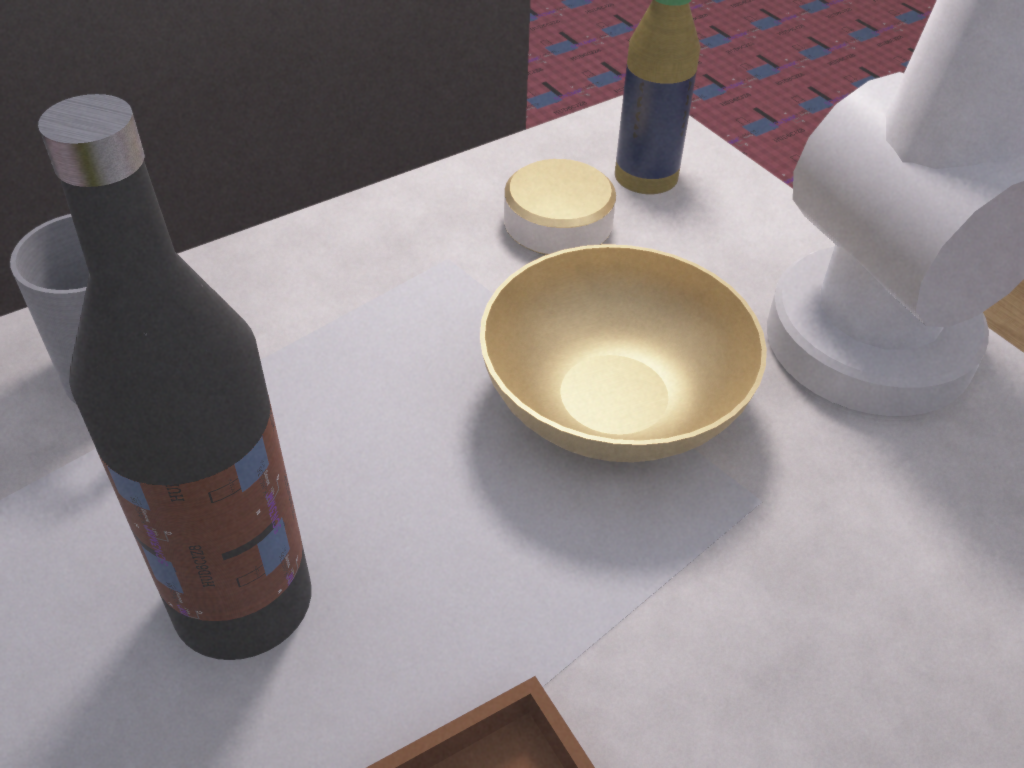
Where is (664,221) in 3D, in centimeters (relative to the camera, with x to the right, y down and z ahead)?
(12.0, -12.8, 79.6)

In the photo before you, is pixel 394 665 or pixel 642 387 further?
pixel 642 387

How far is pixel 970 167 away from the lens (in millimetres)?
553

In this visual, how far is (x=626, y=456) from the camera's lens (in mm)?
577

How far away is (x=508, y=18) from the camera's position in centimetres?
106.1

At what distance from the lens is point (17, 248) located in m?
0.599

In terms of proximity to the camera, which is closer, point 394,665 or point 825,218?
point 394,665

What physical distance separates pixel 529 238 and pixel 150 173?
0.403 meters

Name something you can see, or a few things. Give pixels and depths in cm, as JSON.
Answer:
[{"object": "bottle", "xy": [175, 401], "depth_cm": 39.4}, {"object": "can", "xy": [558, 206], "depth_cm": 74.9}]

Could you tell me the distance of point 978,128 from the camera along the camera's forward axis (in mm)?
540

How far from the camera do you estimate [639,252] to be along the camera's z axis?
2.237 ft

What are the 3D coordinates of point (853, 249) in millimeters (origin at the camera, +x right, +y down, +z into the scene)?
(207, -82, 614)

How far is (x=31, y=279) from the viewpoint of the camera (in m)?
0.615

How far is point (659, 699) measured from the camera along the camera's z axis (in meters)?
0.521

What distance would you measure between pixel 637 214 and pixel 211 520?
0.468 m

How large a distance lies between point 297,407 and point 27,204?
0.410 meters

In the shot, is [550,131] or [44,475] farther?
[550,131]

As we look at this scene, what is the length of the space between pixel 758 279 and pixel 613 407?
17.8 cm
